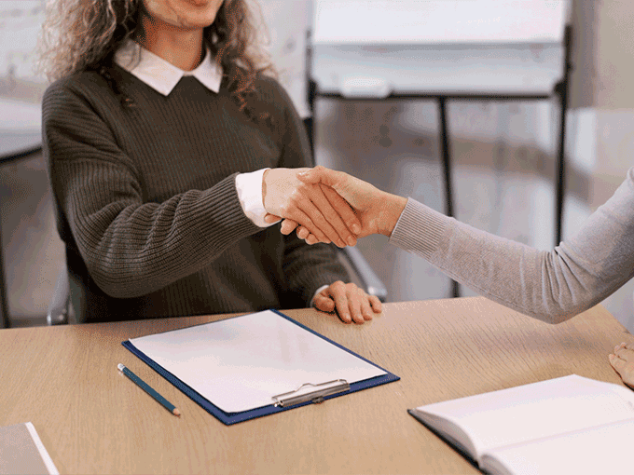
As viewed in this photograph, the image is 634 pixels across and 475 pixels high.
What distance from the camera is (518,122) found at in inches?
93.2

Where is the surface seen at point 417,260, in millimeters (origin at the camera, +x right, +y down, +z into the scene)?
(416, 95, 2481)

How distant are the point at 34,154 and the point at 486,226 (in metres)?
1.71

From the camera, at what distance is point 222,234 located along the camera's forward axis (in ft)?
3.01

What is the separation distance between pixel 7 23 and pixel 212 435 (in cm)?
180

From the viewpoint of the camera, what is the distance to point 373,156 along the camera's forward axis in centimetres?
235

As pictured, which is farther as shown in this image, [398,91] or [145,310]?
[398,91]

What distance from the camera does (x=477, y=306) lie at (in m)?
1.01

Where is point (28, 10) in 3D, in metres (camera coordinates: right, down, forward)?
(-0.93, -0.73, 1.92)

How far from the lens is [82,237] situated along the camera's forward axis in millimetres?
1006

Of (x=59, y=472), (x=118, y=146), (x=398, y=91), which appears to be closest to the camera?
(x=59, y=472)

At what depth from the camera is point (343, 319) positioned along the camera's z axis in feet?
3.14

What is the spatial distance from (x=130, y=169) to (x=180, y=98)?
0.22m

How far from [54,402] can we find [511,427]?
1.63ft

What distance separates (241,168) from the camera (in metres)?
1.25

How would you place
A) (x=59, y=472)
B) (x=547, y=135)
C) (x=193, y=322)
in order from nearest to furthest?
(x=59, y=472) → (x=193, y=322) → (x=547, y=135)

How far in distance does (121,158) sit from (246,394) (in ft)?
1.98

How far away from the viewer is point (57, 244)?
80.6 inches

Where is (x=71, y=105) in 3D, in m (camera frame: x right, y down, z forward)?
(-0.46, -0.25, 1.11)

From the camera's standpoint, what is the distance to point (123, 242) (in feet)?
3.16

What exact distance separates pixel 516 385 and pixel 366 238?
5.67 feet

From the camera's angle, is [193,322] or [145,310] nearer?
[193,322]

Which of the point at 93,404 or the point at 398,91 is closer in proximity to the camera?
the point at 93,404
